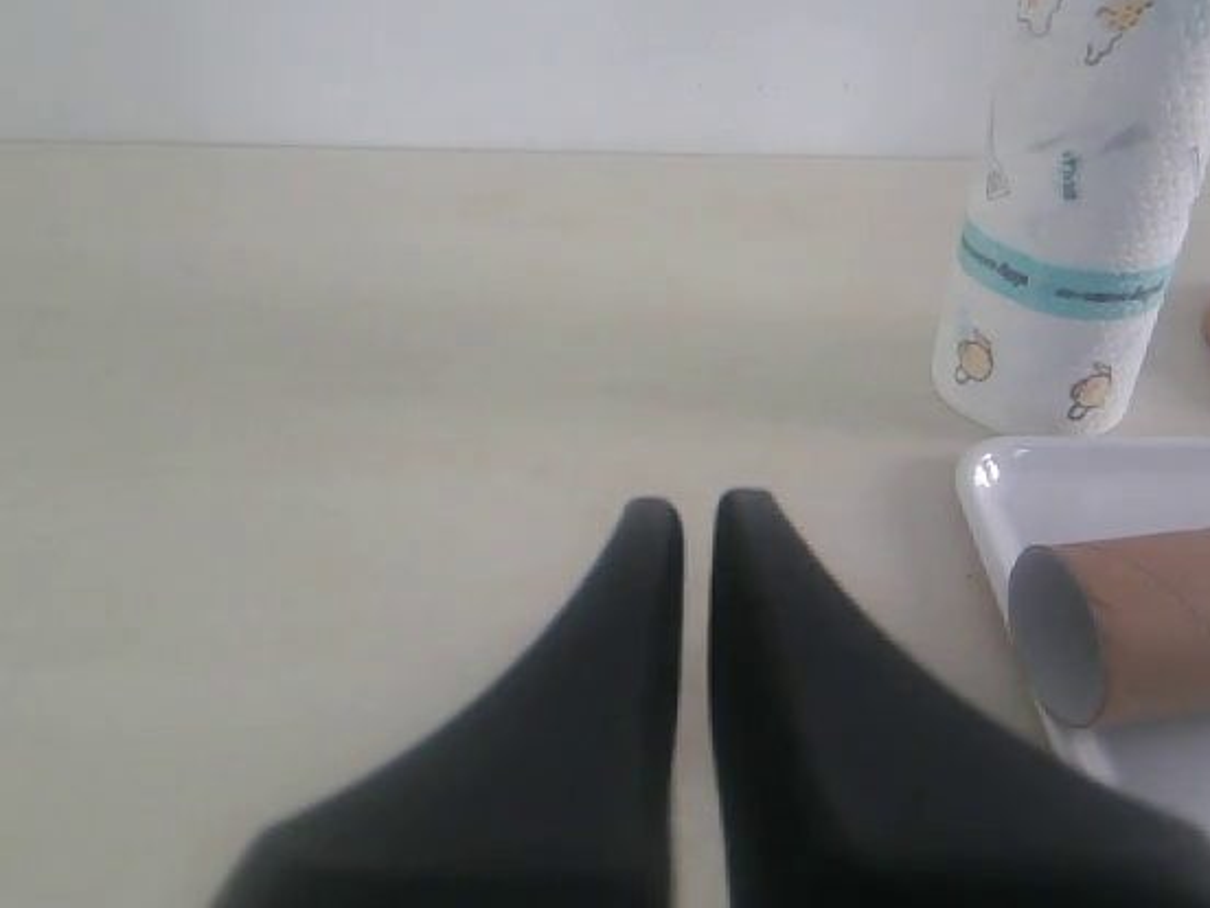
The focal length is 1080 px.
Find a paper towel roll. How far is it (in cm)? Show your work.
Position in the image: (1108, 143)
Opposite edges: (993, 89), (1206, 162)
Apparent size = sqrt((1206 - 993)**2 + (162 - 89)**2) = 225 px
Actual size ~ 7.8 cm
Distance from the camera = focal length * actual size / apparent size = 1080 * 7.8 / 225 = 37.4 cm
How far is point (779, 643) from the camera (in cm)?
8.4
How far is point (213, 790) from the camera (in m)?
0.288
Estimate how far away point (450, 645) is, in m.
0.331
